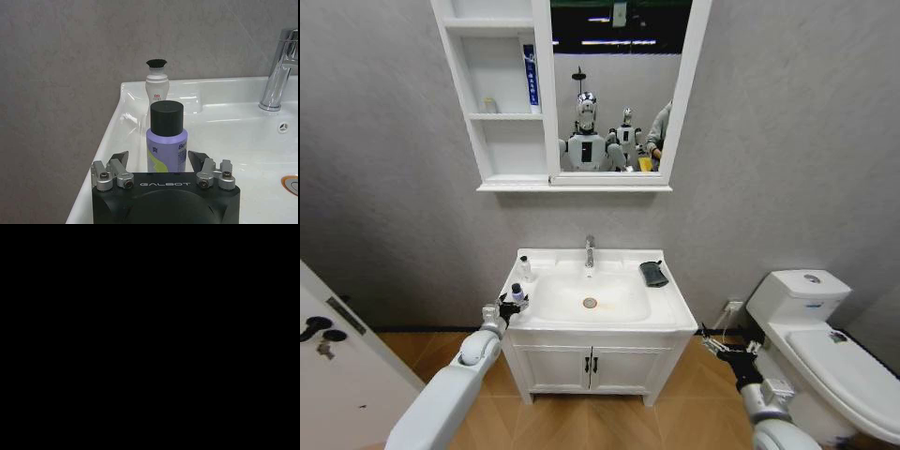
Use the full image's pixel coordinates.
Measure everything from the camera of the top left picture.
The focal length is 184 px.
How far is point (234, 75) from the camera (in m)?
0.520
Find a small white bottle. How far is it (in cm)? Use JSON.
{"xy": [157, 85], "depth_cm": 31.4}
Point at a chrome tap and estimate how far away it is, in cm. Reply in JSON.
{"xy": [279, 70], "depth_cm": 42.9}
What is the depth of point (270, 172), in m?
0.431
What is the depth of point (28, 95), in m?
0.535
